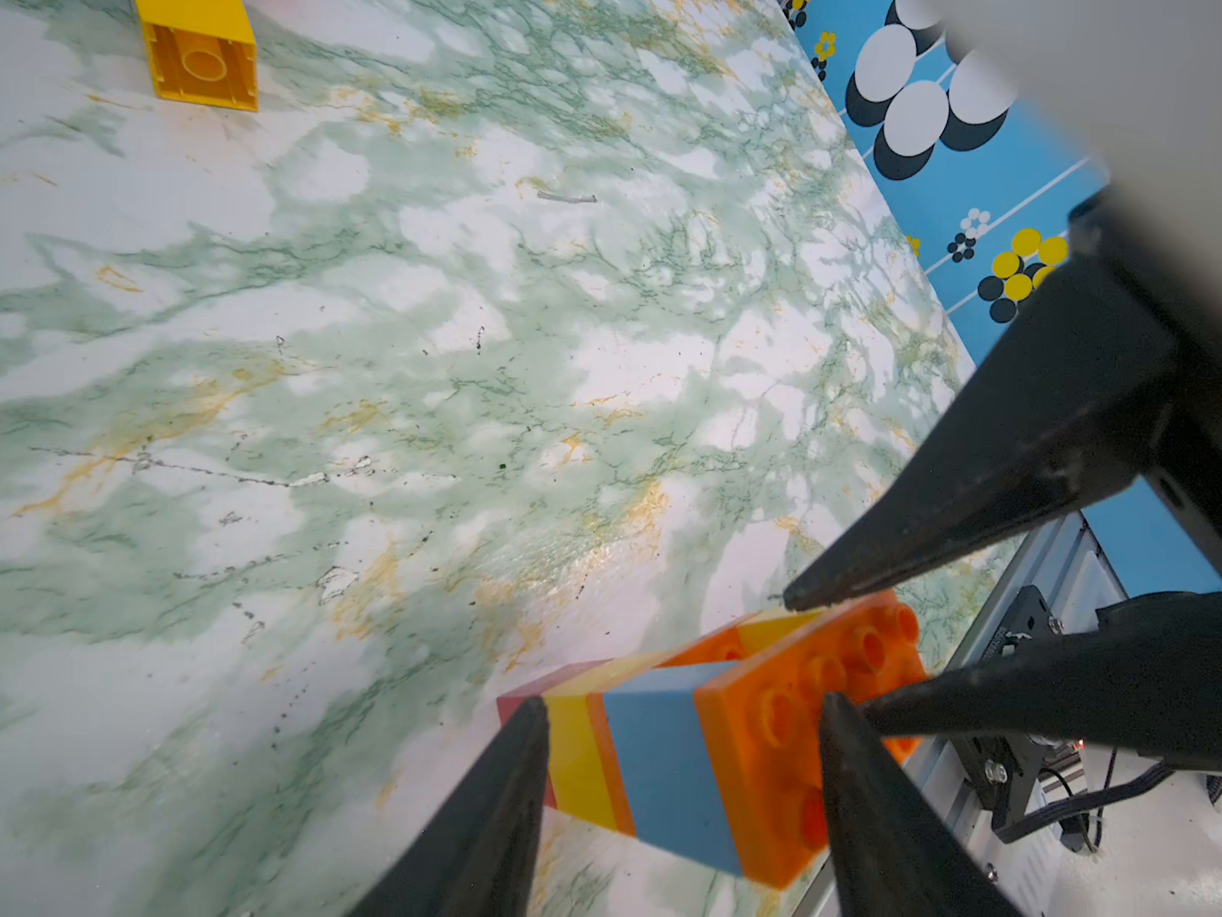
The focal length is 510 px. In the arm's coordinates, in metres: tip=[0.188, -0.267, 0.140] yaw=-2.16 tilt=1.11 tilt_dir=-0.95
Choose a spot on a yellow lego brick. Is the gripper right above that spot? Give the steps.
Yellow lego brick: at (199, 33)
Where the gripper would land: (470, 735)
Error right in the image ≈ -0.151 m
Error up in the image ≈ 0.214 m
Image right, in the arm's axes = (cos(yaw), sin(yaw)) = (cos(-2.16), sin(-2.16)) = (-0.556, -0.831)
Image up, in the arm's axes = (-sin(yaw), cos(yaw)) = (0.831, -0.556)
Move = error right * image right + error up * image up = -0.151 * (-0.556, -0.831) + 0.214 * (0.831, -0.556) = (0.262, 0.006) m
Goal = tip + move = (0.188, -0.267) + (0.262, 0.006) = (0.450, -0.261) m
Length of the move = sqrt(0.262^2 + 0.006^2) = 0.262 m
Lined up (within 0.02 m)? 0.262 >= 0.02, so no
